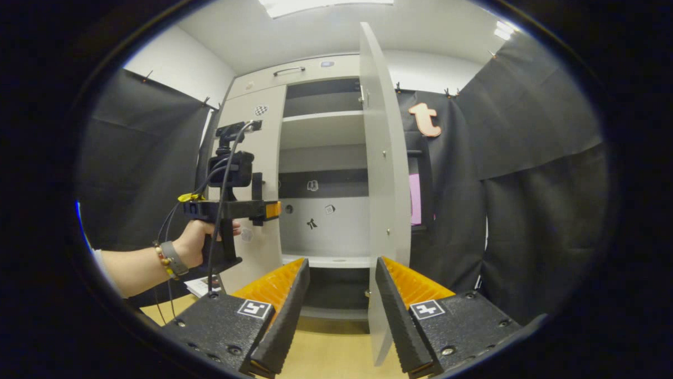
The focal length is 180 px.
Prompt: What's the camera's distance to the spot at pixel (x=194, y=150)? In metres, please. A rough figure will do. Use a full sentence.
Response: The z-distance from the camera to the spot at pixel (x=194, y=150) is 1.06 m.

Prompt: What's the camera's distance to the spot at pixel (x=478, y=257)? In metres, please. A rough figure will do. Use a full sentence.
Response: The z-distance from the camera to the spot at pixel (x=478, y=257) is 0.73 m.

Prompt: What's the camera's distance to the spot at pixel (x=312, y=71)? In metres, please. A rough figure will do. Use a full sentence.
Response: The z-distance from the camera to the spot at pixel (x=312, y=71) is 0.50 m.

Prompt: What's the camera's distance to the spot at pixel (x=454, y=115)? In metres, please. A rough figure will do. Use a full sentence.
Response: The z-distance from the camera to the spot at pixel (x=454, y=115) is 0.89 m.

Prompt: What's the camera's distance to the spot at pixel (x=252, y=81)? In metres, please. A rough figure will do. Use a full sentence.
Response: The z-distance from the camera to the spot at pixel (x=252, y=81) is 0.53 m.

Prompt: What's the camera's distance to the spot at pixel (x=307, y=63)? In metres, please. A rough figure will do. Use a full sentence.
Response: The z-distance from the camera to the spot at pixel (x=307, y=63) is 0.51 m.

Prompt: Estimate the real-world distance between the spot at pixel (x=312, y=71) and the spot at pixel (x=454, y=115). In metres, please. A rough figure will do. Use a full sentence.
Response: Taking depth into account, the spot at pixel (x=312, y=71) and the spot at pixel (x=454, y=115) are 0.95 m apart.

